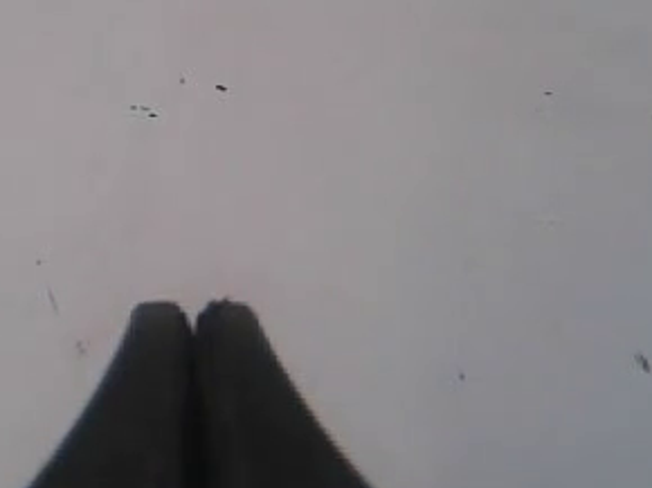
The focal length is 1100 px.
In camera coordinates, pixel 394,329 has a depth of 27.2 cm.
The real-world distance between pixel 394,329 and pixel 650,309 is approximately 5.9 cm.
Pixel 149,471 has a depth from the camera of 8.5 cm.
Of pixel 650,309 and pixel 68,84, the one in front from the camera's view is pixel 650,309.
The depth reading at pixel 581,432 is 25.8 cm.
